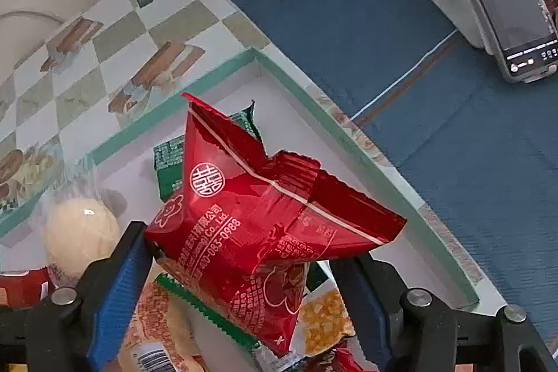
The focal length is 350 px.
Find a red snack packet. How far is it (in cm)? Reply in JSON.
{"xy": [259, 223], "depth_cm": 8.7}
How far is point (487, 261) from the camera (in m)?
0.16
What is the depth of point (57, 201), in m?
0.21
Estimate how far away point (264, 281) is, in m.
0.09
